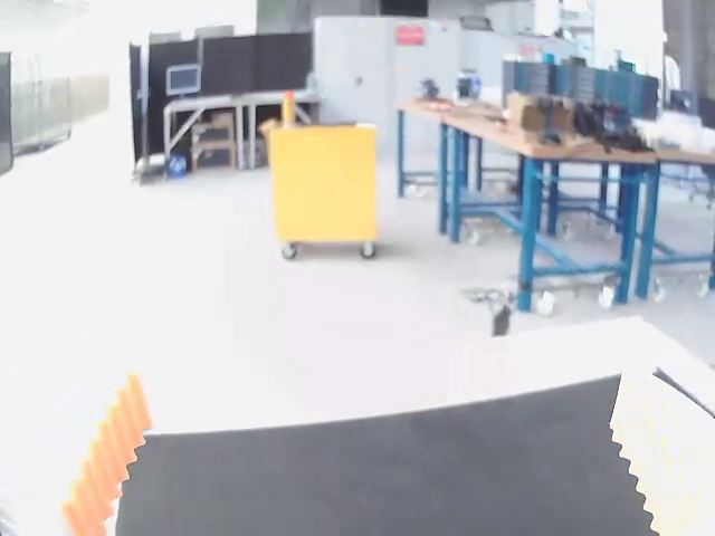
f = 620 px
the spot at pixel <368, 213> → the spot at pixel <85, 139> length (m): 5.70
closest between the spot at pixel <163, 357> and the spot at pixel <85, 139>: spot at pixel <163, 357>
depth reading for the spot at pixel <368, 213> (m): 4.11
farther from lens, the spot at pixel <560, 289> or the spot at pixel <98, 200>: spot at pixel <98, 200>
